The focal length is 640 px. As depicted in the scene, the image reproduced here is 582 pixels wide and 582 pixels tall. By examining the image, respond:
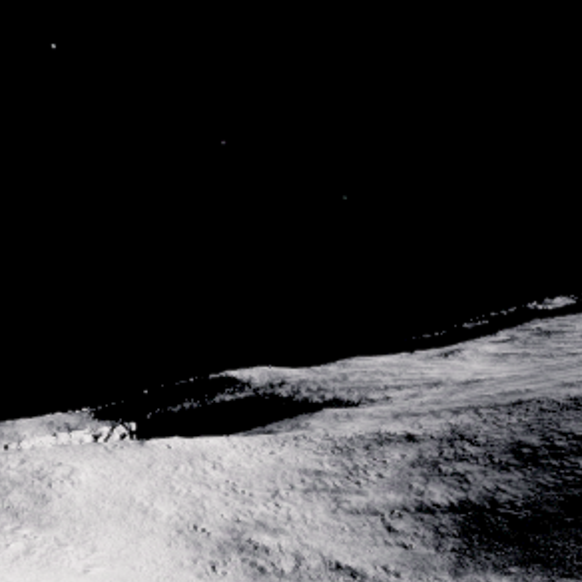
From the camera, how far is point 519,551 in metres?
44.1

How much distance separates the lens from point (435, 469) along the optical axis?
68147 mm

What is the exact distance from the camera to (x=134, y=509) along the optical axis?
6059 centimetres

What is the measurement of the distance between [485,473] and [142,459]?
3957cm

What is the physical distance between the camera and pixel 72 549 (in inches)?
1987

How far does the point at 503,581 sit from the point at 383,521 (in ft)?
56.0

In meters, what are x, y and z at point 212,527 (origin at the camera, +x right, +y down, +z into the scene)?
(-6.82, 21.77, 57.28)

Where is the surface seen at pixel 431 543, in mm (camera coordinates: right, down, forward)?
(11703, 21506, 49846)

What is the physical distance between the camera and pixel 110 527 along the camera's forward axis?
2206 inches

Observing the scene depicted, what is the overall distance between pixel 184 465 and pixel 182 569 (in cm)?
2801

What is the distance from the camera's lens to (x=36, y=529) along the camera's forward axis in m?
53.9

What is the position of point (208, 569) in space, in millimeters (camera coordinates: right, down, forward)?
(-6196, 21821, 48584)

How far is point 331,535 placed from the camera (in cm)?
5413

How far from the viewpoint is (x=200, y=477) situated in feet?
237

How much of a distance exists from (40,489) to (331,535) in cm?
2786

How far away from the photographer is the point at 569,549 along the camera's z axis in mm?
40993

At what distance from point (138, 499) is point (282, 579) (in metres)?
21.6
